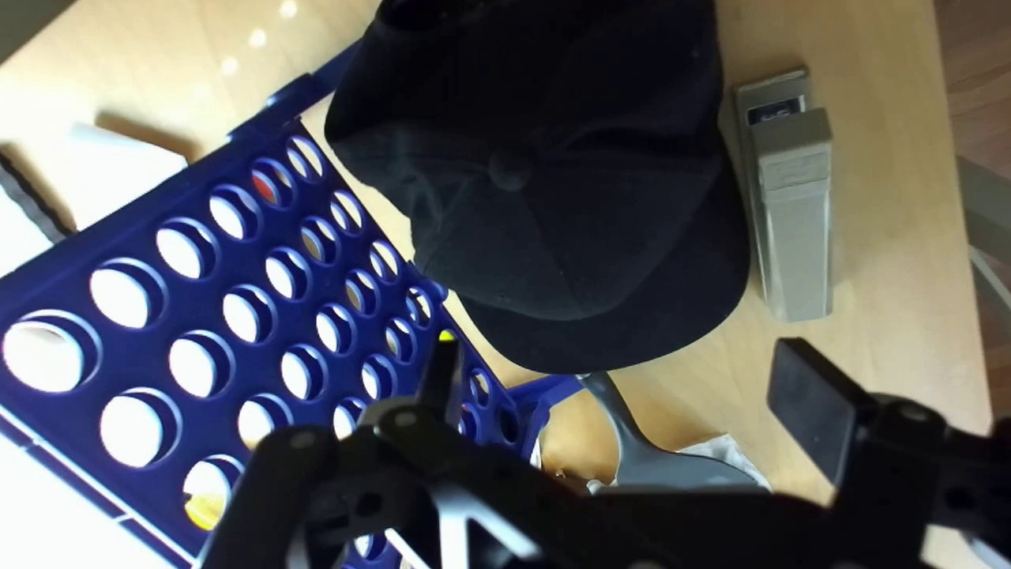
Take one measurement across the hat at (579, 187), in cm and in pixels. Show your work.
Actual span ≈ 19.4 cm
Endpoints: (370, 187), (737, 187)
Span in pixels = 737 - 370 = 367 px
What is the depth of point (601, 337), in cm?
36.5
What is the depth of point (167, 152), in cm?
38.9
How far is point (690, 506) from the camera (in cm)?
9.2
